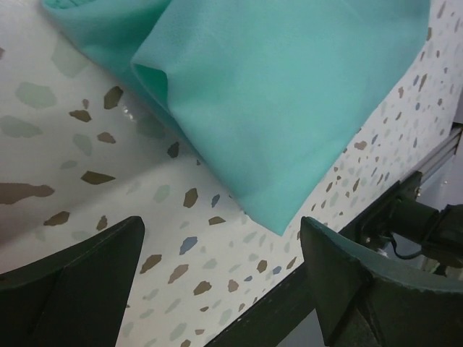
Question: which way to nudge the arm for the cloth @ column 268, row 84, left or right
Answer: For the cloth @ column 268, row 84, it's right.

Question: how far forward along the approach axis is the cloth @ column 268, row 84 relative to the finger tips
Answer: 0.064m more.

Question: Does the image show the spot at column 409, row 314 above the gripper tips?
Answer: No.

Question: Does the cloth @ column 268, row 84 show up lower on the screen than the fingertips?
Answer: No.

